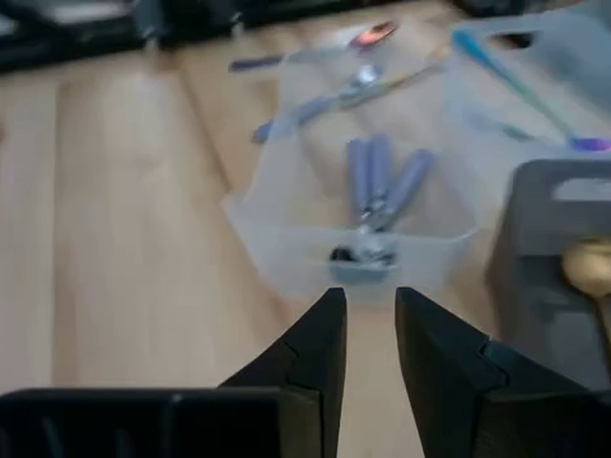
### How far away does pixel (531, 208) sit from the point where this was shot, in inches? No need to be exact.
The scene depth at pixel (531, 208) is 10 in.

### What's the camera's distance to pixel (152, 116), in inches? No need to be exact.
From where the picture was taken, pixel (152, 116) is about 17 in away.

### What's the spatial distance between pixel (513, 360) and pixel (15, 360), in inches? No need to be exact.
The distance of pixel (513, 360) from pixel (15, 360) is about 12 in.

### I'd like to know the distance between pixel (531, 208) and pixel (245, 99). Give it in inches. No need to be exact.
Pixel (531, 208) and pixel (245, 99) sit about 12 in from each other.

